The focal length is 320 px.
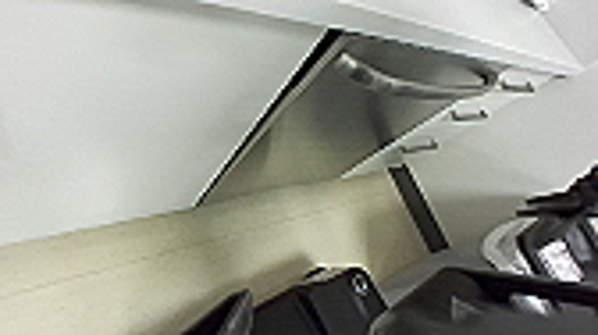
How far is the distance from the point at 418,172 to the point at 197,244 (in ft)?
3.627

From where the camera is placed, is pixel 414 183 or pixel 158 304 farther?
pixel 414 183

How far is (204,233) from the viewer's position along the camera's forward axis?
1.064 m

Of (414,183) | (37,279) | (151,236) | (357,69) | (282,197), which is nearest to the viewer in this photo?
(357,69)

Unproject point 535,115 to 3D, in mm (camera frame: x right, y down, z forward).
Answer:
(887, -193, 1209)

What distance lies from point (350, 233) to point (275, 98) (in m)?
0.960

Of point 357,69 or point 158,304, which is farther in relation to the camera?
point 158,304

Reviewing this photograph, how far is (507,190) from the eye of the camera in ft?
4.351

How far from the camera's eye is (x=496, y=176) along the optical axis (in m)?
1.350

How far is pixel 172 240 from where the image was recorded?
1.002m

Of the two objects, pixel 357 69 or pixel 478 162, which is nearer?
pixel 357 69

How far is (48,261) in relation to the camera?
0.835 meters

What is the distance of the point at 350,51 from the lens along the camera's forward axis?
47.8cm

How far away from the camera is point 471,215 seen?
1.453m

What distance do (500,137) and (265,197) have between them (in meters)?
0.979

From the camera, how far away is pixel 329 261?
1.275m

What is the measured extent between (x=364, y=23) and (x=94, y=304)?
3.046 ft

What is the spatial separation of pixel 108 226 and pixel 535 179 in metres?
1.502

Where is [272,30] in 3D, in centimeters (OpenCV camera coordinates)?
(-3.4, -17.6, 41.5)

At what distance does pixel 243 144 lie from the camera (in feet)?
2.409

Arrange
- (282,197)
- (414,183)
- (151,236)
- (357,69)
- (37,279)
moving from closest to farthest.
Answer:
(357,69)
(37,279)
(151,236)
(282,197)
(414,183)

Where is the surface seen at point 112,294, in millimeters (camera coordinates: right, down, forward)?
(-502, 341, 871)

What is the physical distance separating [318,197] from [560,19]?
3.481ft
